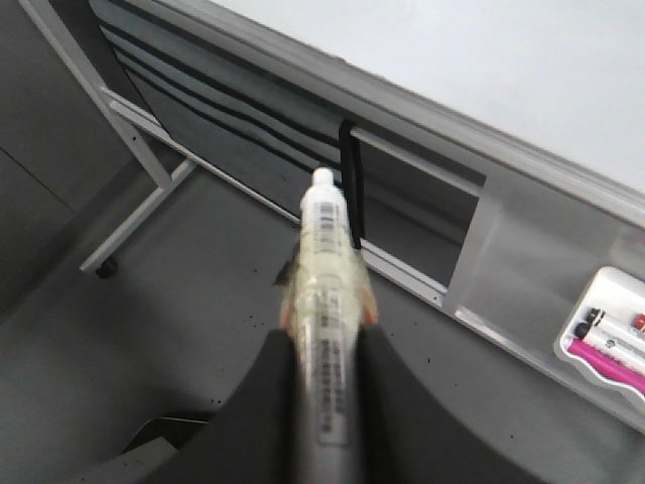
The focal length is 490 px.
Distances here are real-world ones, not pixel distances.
The straight-line distance between point (353, 392) and point (541, 433) is 104 centimeters.
The camera sees point (353, 392) at a depth of 10 centimeters.
From where the picture was taken, point (482, 299) is about 60 centimeters away.
From the camera's viewpoint, the closer of point (383, 198) and point (606, 26) is point (606, 26).
Point (235, 256) is farther from the camera than point (35, 197) by 16 centimeters.
Taking depth into account, point (235, 256) and point (606, 26) are 104 centimeters apart.
The estimated distance from point (482, 299) to point (35, 197) is 94 centimeters.
